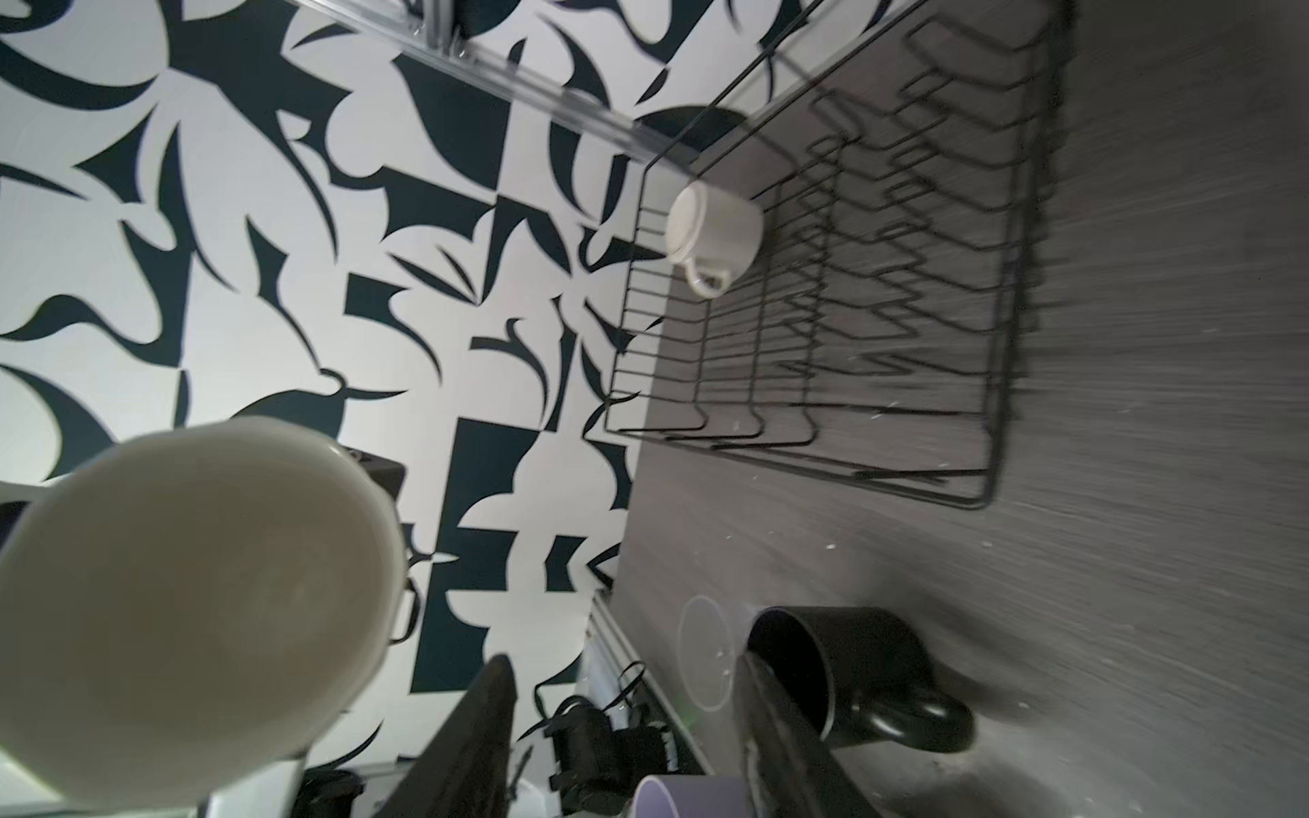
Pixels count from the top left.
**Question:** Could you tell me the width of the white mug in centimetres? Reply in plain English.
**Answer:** About 10.5 centimetres.

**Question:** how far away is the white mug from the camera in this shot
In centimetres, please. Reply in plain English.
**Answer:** Estimated at 47.8 centimetres.

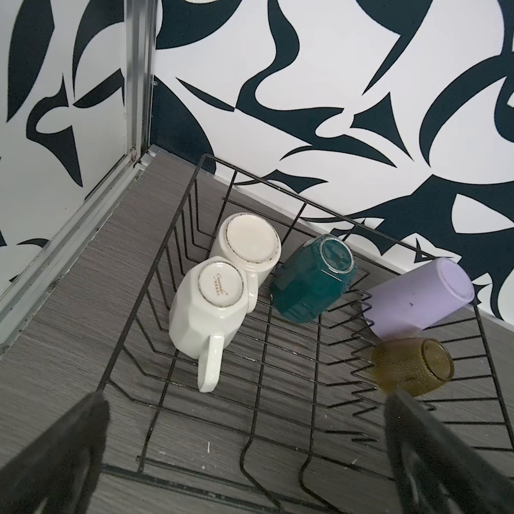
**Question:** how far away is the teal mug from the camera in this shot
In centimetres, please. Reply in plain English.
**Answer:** Estimated at 34.3 centimetres.

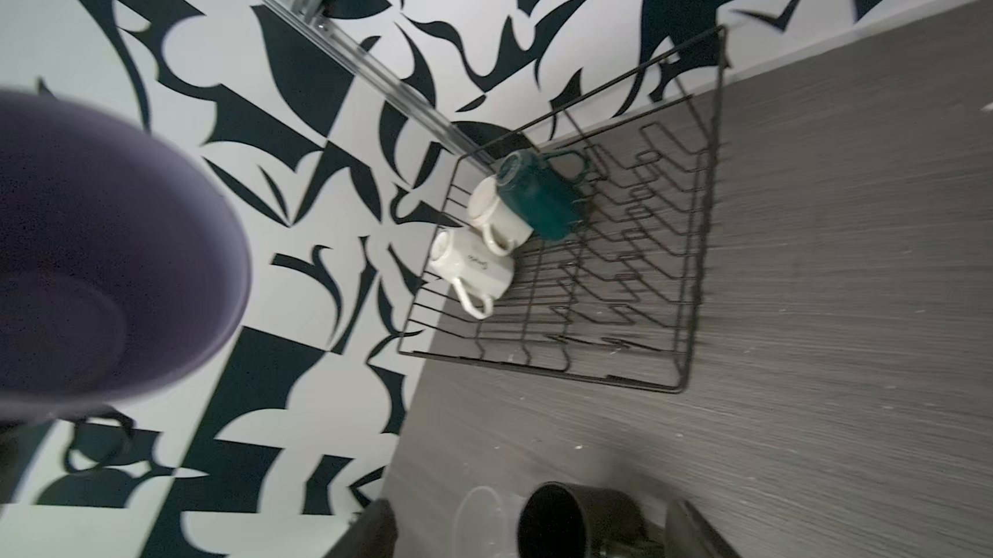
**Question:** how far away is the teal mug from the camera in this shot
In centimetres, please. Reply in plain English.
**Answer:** Estimated at 49.8 centimetres.

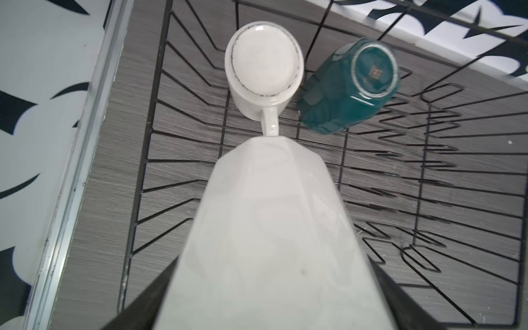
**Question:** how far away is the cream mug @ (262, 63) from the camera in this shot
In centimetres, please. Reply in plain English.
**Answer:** Estimated at 18.3 centimetres.

